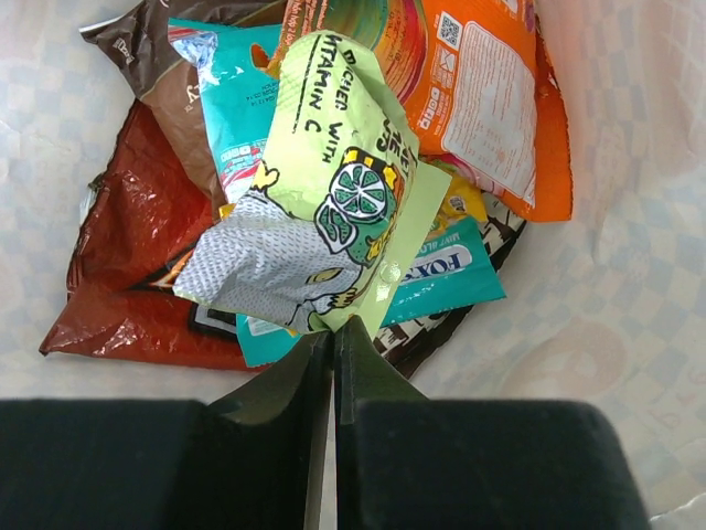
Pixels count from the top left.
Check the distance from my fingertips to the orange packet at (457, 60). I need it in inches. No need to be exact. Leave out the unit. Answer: 5
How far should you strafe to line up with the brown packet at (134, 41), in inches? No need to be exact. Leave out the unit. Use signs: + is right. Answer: -4
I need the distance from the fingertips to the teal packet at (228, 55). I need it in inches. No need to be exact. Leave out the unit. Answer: 5
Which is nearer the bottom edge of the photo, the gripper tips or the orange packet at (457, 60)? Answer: the gripper tips
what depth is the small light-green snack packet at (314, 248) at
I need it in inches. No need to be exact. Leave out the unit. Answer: 4
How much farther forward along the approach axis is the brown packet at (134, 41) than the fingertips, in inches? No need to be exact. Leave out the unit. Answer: 6
